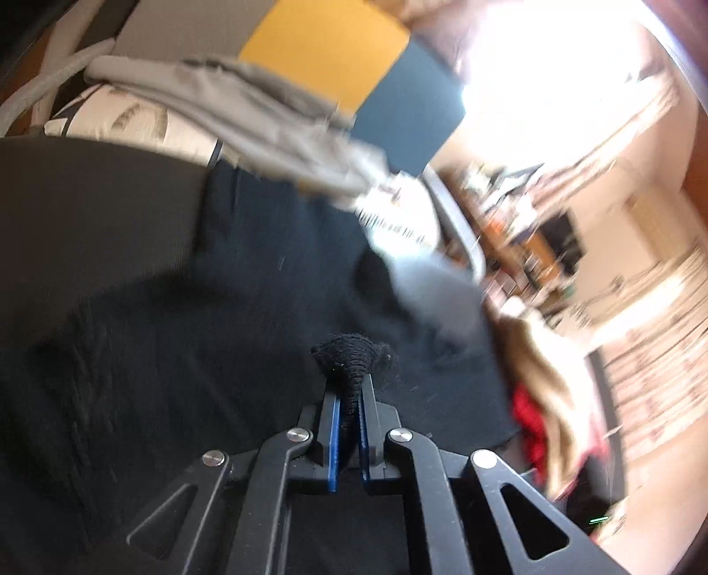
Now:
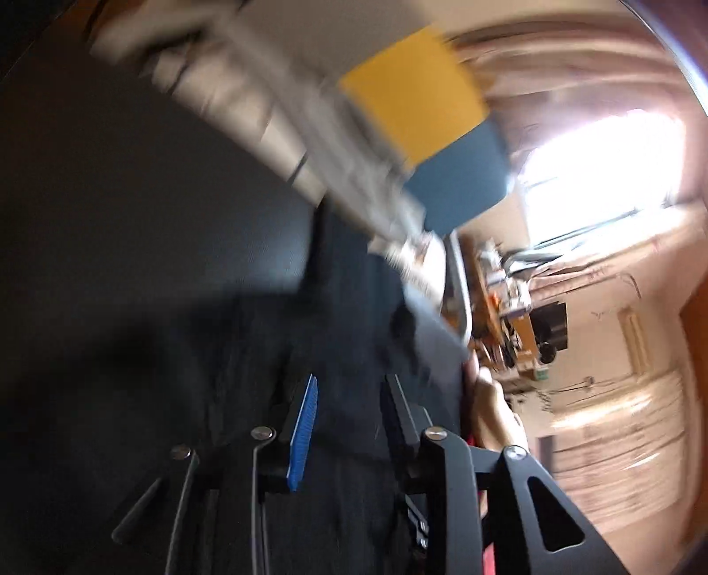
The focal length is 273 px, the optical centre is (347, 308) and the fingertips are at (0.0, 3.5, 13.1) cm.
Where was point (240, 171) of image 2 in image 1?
[102, 162]
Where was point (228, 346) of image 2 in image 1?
[74, 383]
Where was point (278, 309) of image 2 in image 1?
[140, 305]
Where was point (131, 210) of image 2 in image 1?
out of view
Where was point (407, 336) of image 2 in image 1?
[383, 292]
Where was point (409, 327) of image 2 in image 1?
[378, 279]
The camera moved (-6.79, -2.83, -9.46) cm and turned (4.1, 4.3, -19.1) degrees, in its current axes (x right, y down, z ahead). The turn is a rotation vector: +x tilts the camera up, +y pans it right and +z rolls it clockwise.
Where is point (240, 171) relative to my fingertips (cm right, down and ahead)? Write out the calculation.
Same point in image 1: (102, 162)
Lens distortion: too large to triangulate
Depth by eye ≈ 22.3 cm
Right of the camera ≈ -10.2 cm
Down from the camera ≈ -13.1 cm
Offset = (right, down, depth) − fingertips = (-10.2, -13.1, 22.3) − (0.0, 3.5, 13.1) = (-10.2, -16.6, 9.2) cm
Would the fingertips close on that exact spot? no
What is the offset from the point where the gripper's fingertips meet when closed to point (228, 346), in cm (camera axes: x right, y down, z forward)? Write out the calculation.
Same point in image 1: (74, 383)
Lens distortion: too large to triangulate
Depth by eye ≈ 16.6 cm
Right of the camera ≈ -7.8 cm
Down from the camera ≈ 2.5 cm
Offset = (right, down, depth) − fingertips = (-7.8, 2.5, 16.6) − (0.0, 3.5, 13.1) = (-7.8, -1.0, 3.5) cm
Would the fingertips close on that exact spot? no
